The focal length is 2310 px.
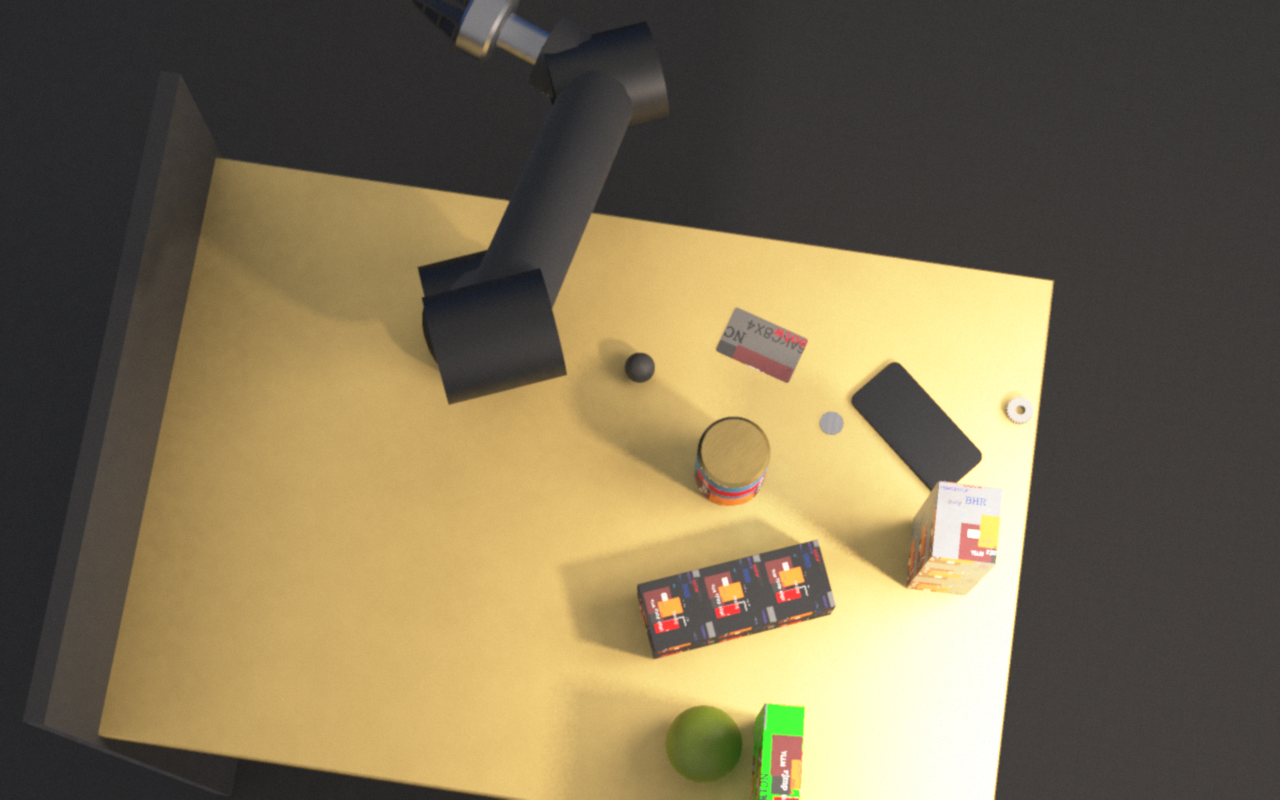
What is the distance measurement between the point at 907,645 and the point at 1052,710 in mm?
893

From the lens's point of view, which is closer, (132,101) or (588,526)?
(588,526)

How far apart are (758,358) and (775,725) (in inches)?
17.06

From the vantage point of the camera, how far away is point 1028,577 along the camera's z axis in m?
3.26

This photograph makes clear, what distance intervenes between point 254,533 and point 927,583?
0.70 meters

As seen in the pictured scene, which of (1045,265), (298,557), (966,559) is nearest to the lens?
(966,559)

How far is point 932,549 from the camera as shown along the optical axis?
7.264ft

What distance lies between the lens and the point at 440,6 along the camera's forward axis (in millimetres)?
2444

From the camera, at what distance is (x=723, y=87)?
134.90 inches

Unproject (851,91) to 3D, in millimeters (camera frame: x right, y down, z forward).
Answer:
(313, -457, 3427)

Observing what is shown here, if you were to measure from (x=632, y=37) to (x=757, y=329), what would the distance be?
337 millimetres

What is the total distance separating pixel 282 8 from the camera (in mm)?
3450

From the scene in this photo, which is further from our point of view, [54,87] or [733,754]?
[54,87]

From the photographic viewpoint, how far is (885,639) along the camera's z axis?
239.7cm

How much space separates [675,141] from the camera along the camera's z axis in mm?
3407

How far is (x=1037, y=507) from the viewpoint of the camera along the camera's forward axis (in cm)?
328.5

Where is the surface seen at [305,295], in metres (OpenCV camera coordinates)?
(-0.358, -0.112, 2.477)
